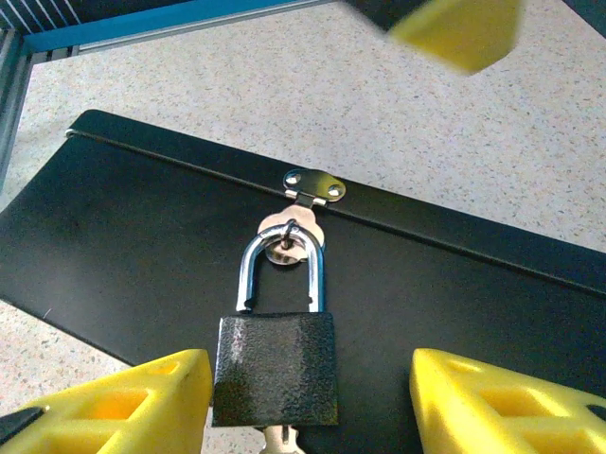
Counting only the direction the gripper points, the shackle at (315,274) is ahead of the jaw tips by 2.7 centimetres.
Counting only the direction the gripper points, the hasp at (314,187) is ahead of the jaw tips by 5.7 centimetres.
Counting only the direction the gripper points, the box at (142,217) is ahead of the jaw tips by 5.5 centimetres.
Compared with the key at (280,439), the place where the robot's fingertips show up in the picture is higher.
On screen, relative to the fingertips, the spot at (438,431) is lower.
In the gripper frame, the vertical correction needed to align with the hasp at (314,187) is 2.8 centimetres up.
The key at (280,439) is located 1.8 centimetres from the end effector's fingertips.
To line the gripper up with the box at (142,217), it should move 6.1 centimetres left and 1.7 centimetres up.
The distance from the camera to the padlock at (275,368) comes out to 9.3 centimetres.
